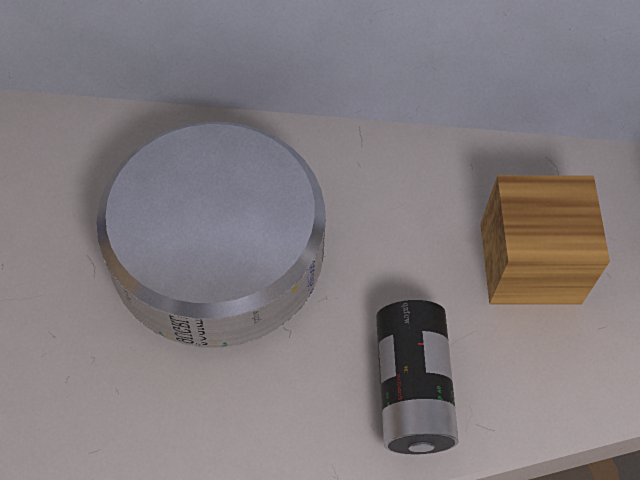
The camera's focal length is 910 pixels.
<question>Along whichever side is longest, how long is the battery?
1: 5.4 cm
2: 2.9 cm
3: 1.6 cm</question>
<answer>1</answer>
<question>Ignore everything else; how wide is the can?
1: 8.3 cm
2: 4.3 cm</question>
<answer>1</answer>
<question>the battery, width
1: 4.2 cm
2: 2.5 cm
3: 6.9 cm
4: 1.5 cm</question>
<answer>2</answer>
<question>How far are the can at <213, 233> and the block at <543, 239> from each other?
1: 7.9 cm
2: 27.7 cm
3: 18.2 cm
4: 12.0 cm</question>
<answer>4</answer>
